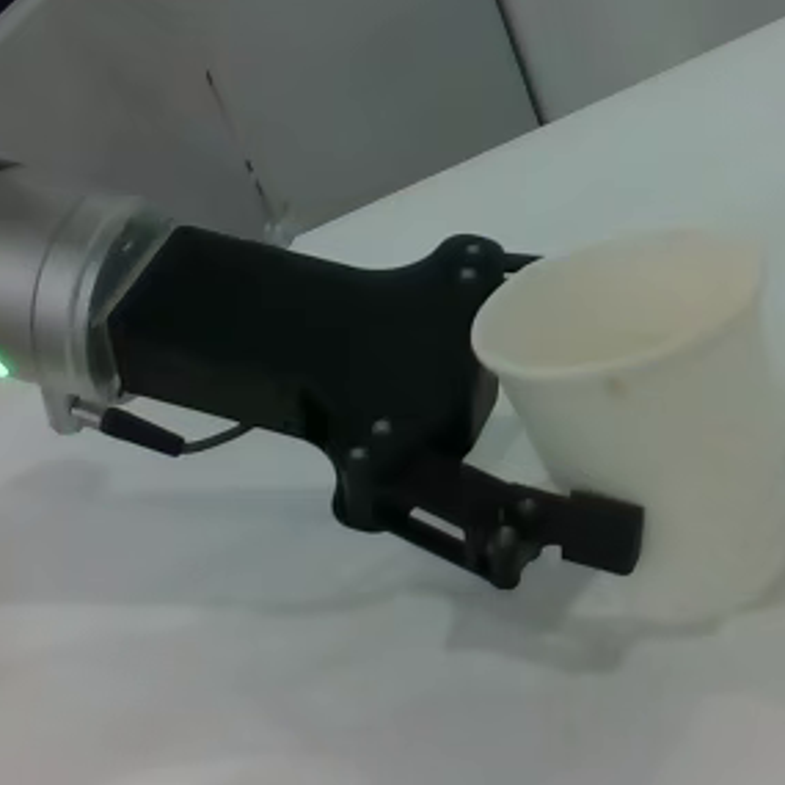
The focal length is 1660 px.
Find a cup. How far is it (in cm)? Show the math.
Location: (566, 342)
Opposite edges: (606, 243), (682, 622)
Size in the image = sqrt((682 - 606)^2 + (622 - 243)^2) = 387 px
Actual size: about 9.8 cm
Depth = focal length * actual size / size in the image = 1660 * 9.8 / 387 = 42.0 cm
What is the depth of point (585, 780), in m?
0.375
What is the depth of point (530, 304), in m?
0.417
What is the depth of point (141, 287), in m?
0.409
